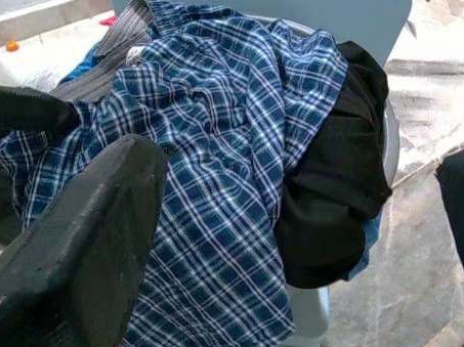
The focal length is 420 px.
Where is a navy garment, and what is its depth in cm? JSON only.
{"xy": [232, 91], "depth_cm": 34.2}
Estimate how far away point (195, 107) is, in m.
0.33
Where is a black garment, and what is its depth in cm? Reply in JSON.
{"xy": [336, 190], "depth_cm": 28.2}
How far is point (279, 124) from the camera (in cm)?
30.1
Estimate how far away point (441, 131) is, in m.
1.16
